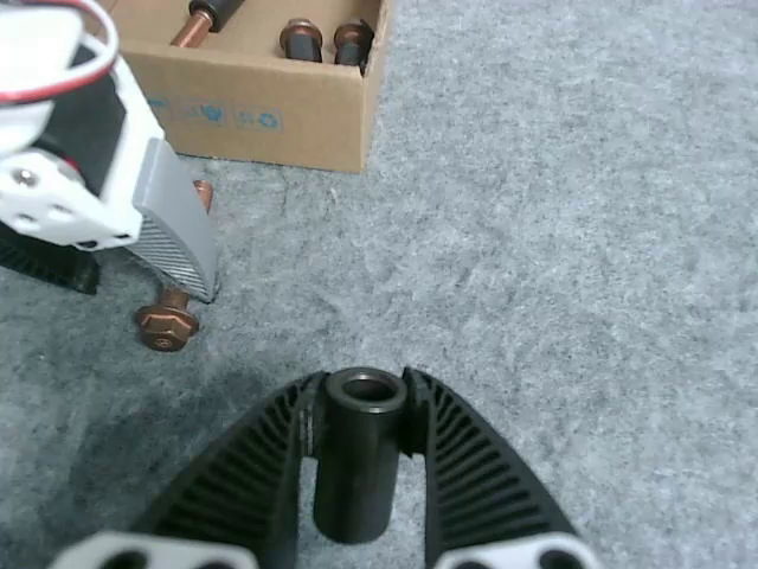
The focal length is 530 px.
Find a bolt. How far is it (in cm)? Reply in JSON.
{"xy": [301, 40], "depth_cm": 25.1}
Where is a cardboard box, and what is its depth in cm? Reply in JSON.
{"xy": [227, 97], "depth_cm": 20.5}
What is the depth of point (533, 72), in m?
0.275
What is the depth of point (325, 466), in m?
0.123
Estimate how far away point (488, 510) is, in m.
0.084
